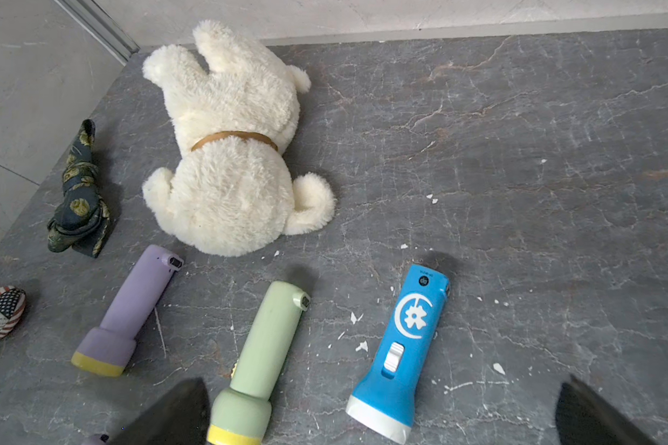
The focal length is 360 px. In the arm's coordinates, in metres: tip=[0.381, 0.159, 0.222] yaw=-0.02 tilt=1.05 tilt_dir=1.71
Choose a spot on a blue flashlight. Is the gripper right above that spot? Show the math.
Blue flashlight: at (381, 402)
Going straight down, the gripper lands at: (465, 422)
Offset right in the picture ≈ -0.051 m
Offset up in the picture ≈ 0.010 m
Picture right, in the arm's axes = (cos(yaw), sin(yaw)) = (cos(-0.02), sin(-0.02)) = (1.000, -0.020)
Picture up, in the arm's axes = (-sin(yaw), cos(yaw)) = (0.020, 1.000)
Move = offset right × picture right + offset up × picture up = -0.051 × (1.000, -0.020) + 0.010 × (0.020, 1.000) = (-0.051, 0.011) m
Target = tip + move = (0.381, 0.159) + (-0.051, 0.011) = (0.330, 0.170) m
Length of the move = √((-0.051)² + 0.011²) = 0.052 m
Lined up (within 0.02 m)? 0.052 ≥ 0.02, so no
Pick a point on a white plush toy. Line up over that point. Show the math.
White plush toy: at (227, 203)
Going straight down, the gripper lands at: (465, 422)
Offset right in the picture ≈ -0.181 m
Offset up in the picture ≈ 0.151 m
Picture right, in the arm's axes = (cos(yaw), sin(yaw)) = (cos(-0.02), sin(-0.02)) = (1.000, -0.020)
Picture up, in the arm's axes = (-sin(yaw), cos(yaw)) = (0.020, 1.000)
Move = offset right × picture right + offset up × picture up = -0.181 × (1.000, -0.020) + 0.151 × (0.020, 1.000) = (-0.178, 0.155) m
Target = tip + move = (0.381, 0.159) + (-0.178, 0.155) = (0.203, 0.314) m
Length of the move = √((-0.178)² + 0.155²) = 0.236 m
Lined up before moving (within 0.02 m)? 0.236 ≥ 0.02, so no
